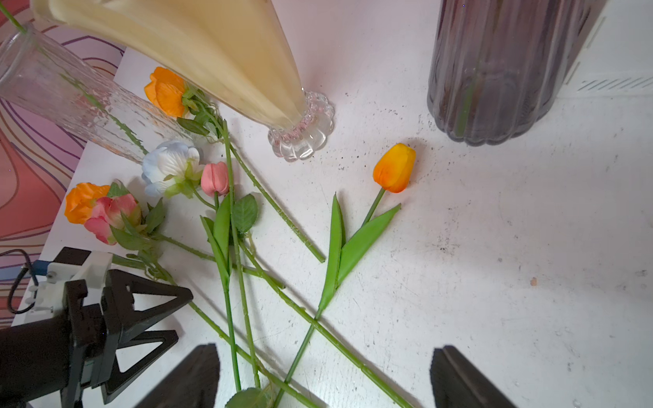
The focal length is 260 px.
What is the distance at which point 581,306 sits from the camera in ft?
0.624

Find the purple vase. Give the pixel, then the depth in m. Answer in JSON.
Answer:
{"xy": [506, 60], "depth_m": 0.174}

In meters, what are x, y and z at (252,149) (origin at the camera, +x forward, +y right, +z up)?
(0.375, -0.106, 0.072)

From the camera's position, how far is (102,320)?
0.230 metres

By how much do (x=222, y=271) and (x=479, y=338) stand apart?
0.882 feet

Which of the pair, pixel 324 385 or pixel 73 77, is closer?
pixel 324 385

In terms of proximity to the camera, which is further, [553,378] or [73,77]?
[73,77]

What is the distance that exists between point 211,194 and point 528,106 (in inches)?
13.82

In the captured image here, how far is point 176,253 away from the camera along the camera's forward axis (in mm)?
377

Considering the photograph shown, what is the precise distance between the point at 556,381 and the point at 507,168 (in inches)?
6.27

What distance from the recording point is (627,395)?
16.9cm

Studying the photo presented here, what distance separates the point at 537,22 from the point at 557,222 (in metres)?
0.143

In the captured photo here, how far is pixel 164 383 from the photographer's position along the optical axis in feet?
0.248

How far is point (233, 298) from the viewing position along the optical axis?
31.6 cm

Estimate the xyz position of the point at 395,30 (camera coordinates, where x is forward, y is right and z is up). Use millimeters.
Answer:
(334, 87, 203)

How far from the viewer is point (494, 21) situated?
157mm

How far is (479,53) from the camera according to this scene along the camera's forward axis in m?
0.176
